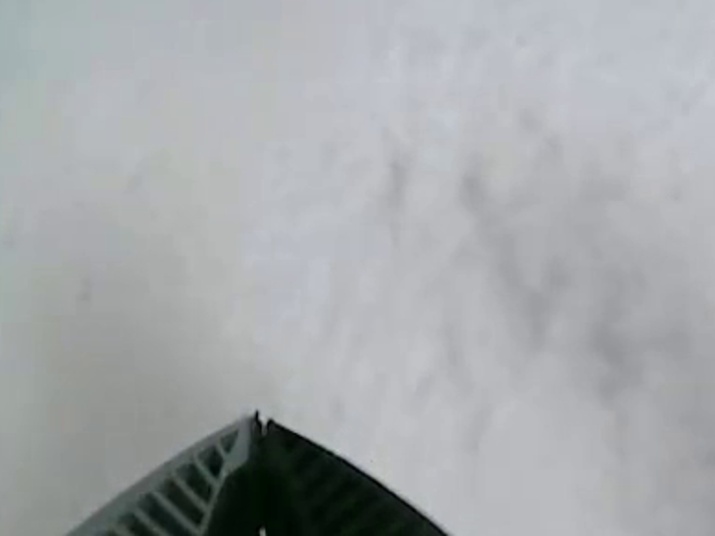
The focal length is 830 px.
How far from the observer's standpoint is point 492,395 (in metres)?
0.197

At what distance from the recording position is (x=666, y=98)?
22.3 cm

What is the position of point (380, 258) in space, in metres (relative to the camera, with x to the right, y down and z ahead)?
(0.006, -0.002, 0.221)

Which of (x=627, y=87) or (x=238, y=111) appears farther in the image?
(x=238, y=111)

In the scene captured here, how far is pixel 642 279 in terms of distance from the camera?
0.202 meters

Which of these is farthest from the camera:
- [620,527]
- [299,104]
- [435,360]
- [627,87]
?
[299,104]

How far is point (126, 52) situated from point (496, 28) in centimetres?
12.4

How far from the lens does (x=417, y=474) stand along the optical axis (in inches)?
7.56

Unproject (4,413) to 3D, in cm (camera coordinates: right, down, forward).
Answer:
(-9.8, 4.1, 22.7)

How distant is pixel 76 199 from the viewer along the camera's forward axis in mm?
257

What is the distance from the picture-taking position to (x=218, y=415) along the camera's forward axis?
0.211 m

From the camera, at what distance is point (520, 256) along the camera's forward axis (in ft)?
0.694

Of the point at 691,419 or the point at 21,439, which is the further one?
the point at 21,439

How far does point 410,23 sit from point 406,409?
12.3 cm

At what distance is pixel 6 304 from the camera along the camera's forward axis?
24.4 centimetres

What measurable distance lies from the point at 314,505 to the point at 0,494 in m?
0.142

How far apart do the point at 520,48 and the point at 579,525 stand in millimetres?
133

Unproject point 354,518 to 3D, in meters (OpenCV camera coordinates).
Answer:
(0.000, 0.032, 0.105)

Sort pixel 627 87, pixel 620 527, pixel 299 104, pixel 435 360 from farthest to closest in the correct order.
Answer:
pixel 299 104 > pixel 627 87 > pixel 435 360 > pixel 620 527

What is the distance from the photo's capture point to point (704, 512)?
0.175 metres

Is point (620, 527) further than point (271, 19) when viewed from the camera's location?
No

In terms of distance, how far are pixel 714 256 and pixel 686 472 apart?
0.052m

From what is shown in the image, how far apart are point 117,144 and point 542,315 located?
0.477 ft
